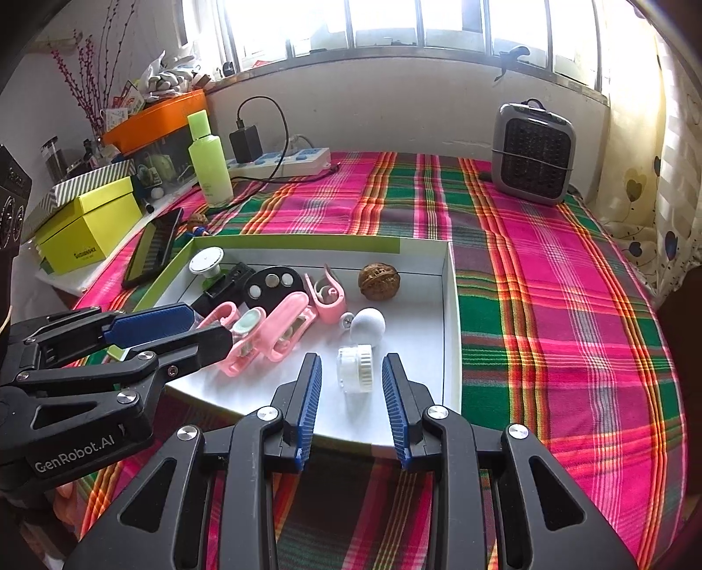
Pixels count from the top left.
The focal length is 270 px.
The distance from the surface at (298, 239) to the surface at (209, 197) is 24.3 centimetres.
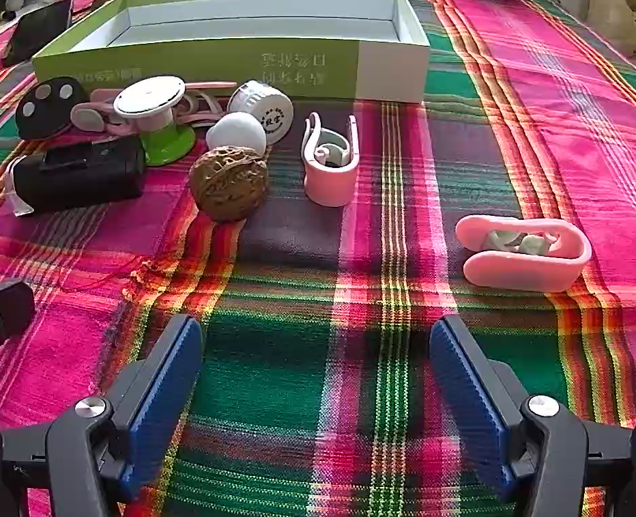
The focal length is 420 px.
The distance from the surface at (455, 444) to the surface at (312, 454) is 3.9 centimetres.
